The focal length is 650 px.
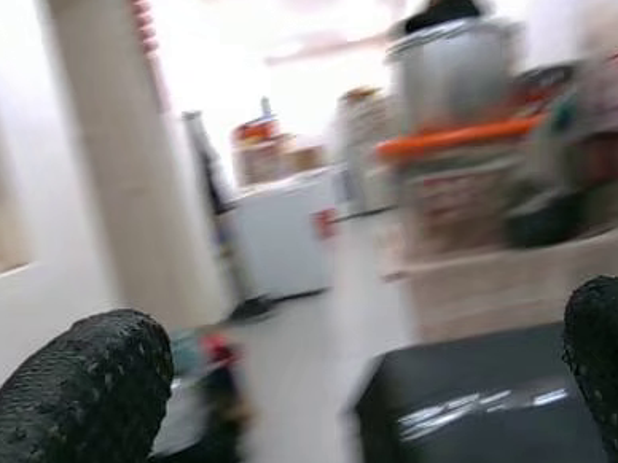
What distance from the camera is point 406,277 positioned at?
4.486ft

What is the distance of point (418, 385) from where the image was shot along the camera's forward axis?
0.718 m

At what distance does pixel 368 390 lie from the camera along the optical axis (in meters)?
0.848

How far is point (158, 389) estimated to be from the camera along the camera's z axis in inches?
3.70

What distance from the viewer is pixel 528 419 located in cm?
59.1

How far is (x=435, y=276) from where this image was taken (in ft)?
4.470

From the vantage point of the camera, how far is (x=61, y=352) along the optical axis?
8.0cm

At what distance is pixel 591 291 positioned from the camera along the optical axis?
0.303 ft

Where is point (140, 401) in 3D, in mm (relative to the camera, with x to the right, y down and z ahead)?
(-22, 23, 87)

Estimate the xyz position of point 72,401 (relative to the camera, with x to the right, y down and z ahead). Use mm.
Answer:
(-26, 19, 71)

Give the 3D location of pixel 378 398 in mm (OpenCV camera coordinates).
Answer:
(88, 211, 805)

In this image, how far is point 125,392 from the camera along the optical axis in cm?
8.1

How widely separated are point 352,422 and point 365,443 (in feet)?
0.134
